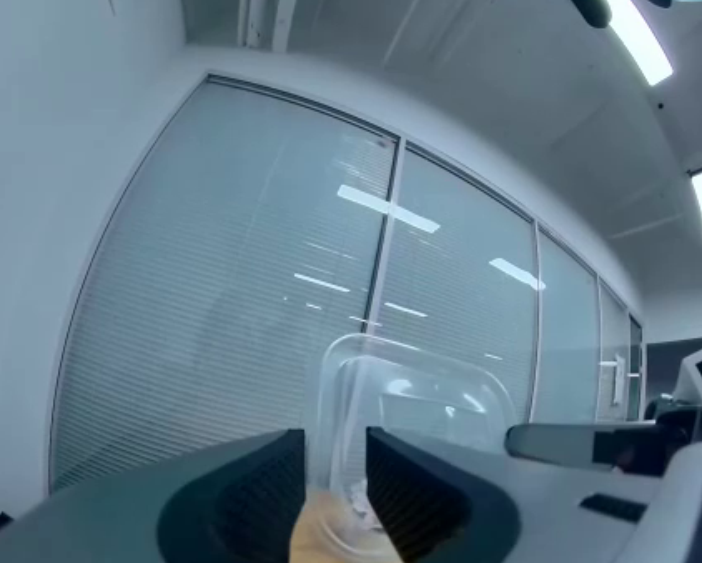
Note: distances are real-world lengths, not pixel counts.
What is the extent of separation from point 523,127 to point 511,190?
899 mm

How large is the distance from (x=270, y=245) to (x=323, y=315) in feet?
1.032

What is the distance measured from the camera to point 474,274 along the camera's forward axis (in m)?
1.195

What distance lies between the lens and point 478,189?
138.6 centimetres

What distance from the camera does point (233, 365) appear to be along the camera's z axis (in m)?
0.722

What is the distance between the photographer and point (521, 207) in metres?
1.497

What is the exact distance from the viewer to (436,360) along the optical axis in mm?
992

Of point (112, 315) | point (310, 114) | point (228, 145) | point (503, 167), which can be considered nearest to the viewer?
point (112, 315)

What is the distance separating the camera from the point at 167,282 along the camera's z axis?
706 millimetres

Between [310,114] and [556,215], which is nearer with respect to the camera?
[310,114]

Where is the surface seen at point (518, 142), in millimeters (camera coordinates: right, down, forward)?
(1369, -1163, 1773)

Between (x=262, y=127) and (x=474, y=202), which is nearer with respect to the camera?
(x=262, y=127)

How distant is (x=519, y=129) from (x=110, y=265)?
283.2 centimetres

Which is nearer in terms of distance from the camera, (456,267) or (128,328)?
(128,328)

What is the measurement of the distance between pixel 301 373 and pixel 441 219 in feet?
3.150

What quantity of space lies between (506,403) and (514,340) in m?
0.343

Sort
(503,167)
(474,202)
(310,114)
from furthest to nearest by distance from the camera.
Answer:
(503,167)
(474,202)
(310,114)

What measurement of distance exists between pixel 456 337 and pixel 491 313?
27.5 cm

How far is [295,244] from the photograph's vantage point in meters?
0.903

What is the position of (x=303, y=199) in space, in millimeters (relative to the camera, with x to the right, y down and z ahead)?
(-182, -326, 960)

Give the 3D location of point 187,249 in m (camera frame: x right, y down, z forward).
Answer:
(-0.552, -0.122, 0.757)

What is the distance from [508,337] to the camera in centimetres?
118.8

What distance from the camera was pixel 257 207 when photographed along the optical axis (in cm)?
88.4
